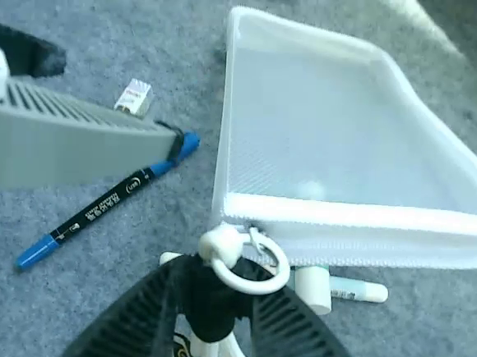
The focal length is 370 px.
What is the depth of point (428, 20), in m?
0.307
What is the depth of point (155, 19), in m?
0.304
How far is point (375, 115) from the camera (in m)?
0.269
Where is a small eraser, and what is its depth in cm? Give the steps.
Location: (135, 100)
Opposite edges: (123, 93), (149, 103)
Apparent size = √((149 − 123)² + (103 − 93)²) = 28 px
Real size ≈ 1.9 cm
Depth = focal length × real size ÷ apparent size = 370 × 1.9 ÷ 28 = 25.1 cm
